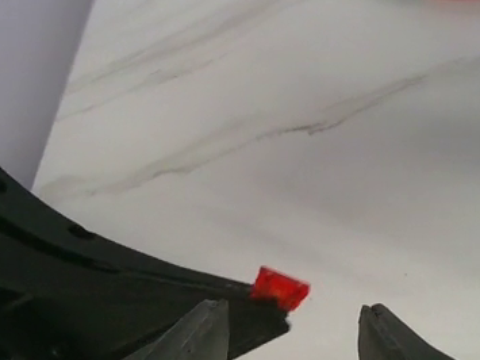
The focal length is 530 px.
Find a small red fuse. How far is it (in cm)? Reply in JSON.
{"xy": [273, 286], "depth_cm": 18.8}
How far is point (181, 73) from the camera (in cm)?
49.9
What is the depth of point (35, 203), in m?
0.192
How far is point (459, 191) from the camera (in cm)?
32.3
